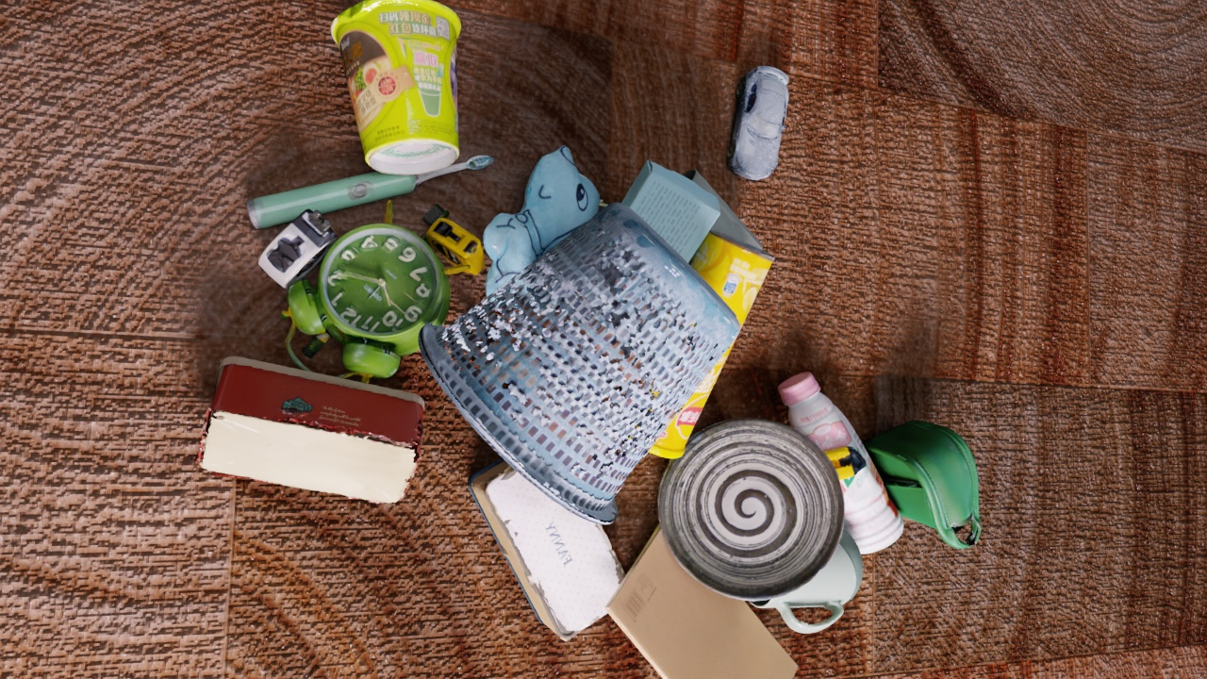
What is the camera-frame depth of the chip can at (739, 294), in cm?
82.0
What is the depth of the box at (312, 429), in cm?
71.3
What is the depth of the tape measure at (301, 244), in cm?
73.8
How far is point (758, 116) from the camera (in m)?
0.912
